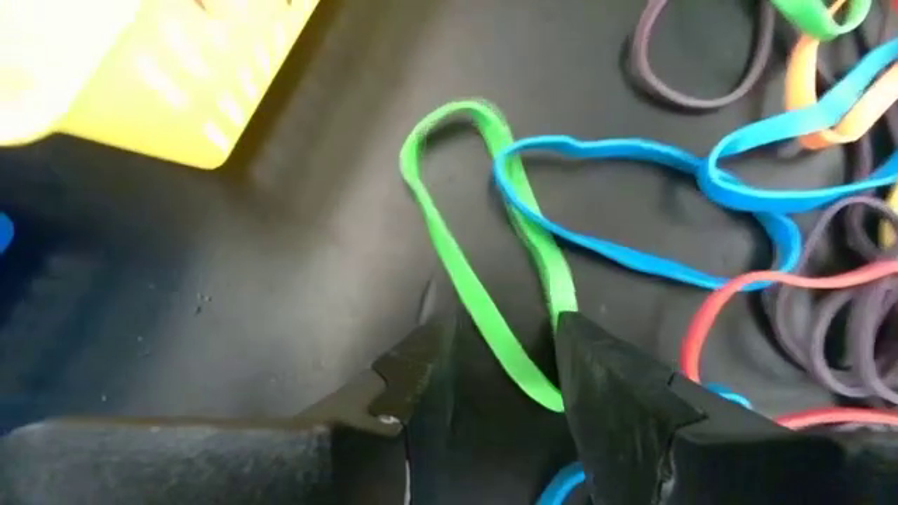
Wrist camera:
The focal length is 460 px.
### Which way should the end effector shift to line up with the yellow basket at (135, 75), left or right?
I'd say left.

